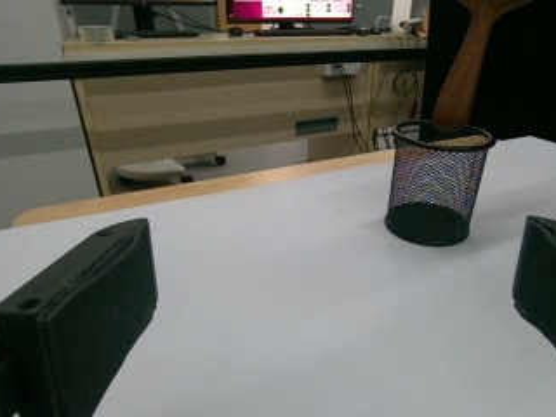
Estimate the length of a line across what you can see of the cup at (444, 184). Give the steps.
Real span ≈ 7.2 cm
Edge pixels: (393, 178), (476, 189)
Span in pixels = sqrt((476 - 393)^2 + (189 - 178)^2) = 84 px
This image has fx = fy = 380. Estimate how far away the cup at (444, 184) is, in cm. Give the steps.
Distance from the camera = focal length * real span / span in pixels = 380 * 7.2 / 84 = 32.6 cm
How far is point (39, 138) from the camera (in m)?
1.202
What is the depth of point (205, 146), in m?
1.488
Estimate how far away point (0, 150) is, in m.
1.167
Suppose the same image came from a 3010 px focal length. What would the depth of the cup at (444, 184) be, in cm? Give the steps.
Distance from the camera = focal length * real span / span in pixels = 3010 * 7.2 / 84 = 258.0 cm
